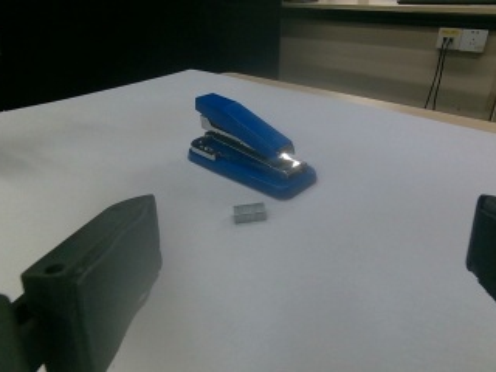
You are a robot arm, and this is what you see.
(1) Test: the blue stapler width greater than 3 cm?
A. No B. Yes
Solution: B. Yes
